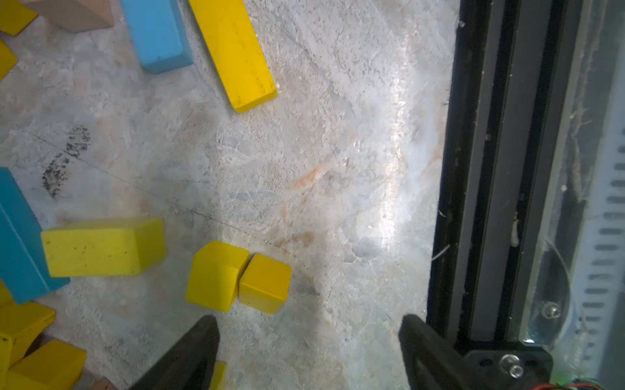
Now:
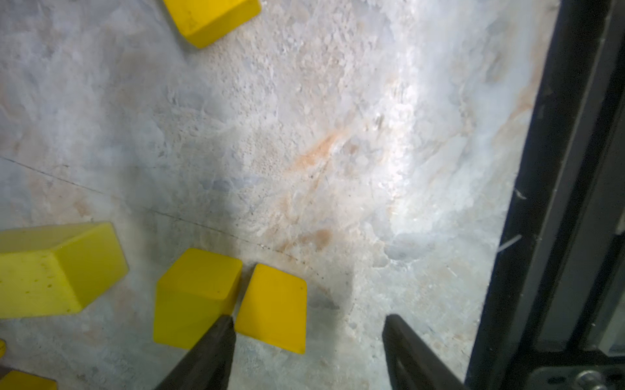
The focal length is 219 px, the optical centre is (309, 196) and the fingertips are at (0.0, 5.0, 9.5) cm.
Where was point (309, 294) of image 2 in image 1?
[297, 281]
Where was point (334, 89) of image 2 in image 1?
[319, 140]
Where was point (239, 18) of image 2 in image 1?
[265, 99]
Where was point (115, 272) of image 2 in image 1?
[159, 255]
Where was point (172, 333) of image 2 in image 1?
[201, 292]
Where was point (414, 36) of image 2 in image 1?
[366, 113]
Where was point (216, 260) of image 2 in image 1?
[233, 248]
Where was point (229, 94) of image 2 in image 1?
[254, 139]
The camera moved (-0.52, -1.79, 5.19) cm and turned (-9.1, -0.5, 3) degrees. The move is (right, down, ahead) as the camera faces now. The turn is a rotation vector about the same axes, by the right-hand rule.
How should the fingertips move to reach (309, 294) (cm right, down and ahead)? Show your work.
Match in image 1: (297, 281)
Lens distortion: small
With the camera's turn undone = (297, 281) rotated by (9.1, 0.5, -3) degrees = (303, 243)
Shift in y = 243 - 294 = -51 px
Pixels from centre = 243 - 196 = 47 px
Depth = (focal length * move down - pixels from centre * move ahead) / shift = (219 * (-1.79) - 47 * 5.19) / (-51) = (-392.01 - 243.93) / (-51) = -635.94 / (-51) = 12.5 cm
Right of the camera ~ 0.0 cm
Down from the camera ~ 5.2 cm
Offset = (right, down, depth) - fingertips = (0.0, 5.2, 12.5) - (0.0, 5.0, 9.5) = (0.0, 0.2, 3.0) cm
Would the fingertips close on that exact spot? no
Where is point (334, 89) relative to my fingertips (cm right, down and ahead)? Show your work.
Match in image 1: (319, 140)
Lens distortion: small
With the camera's turn undone = (319, 140) rotated by (9.1, 0.5, -3) degrees = (317, 100)
Shift in x = 317 - 334 = -17 px
Pixels from centre = 317 - 309 = 8 px
Depth = (focal length * move right - pixels from centre * move ahead) / shift = (219 * (-0.52) - 8 * 5.19) / (-17) = (-113.88 - 41.52) / (-17) = -155.4 / (-17) = 9.1 cm
Right of the camera ~ 1.1 cm
Down from the camera ~ -4.2 cm
Offset = (right, down, depth) - fingertips = (1.1, -4.2, 9.1) - (0.0, 5.0, 9.5) = (1.1, -9.2, -0.4) cm
Would the fingertips close on that exact spot? no
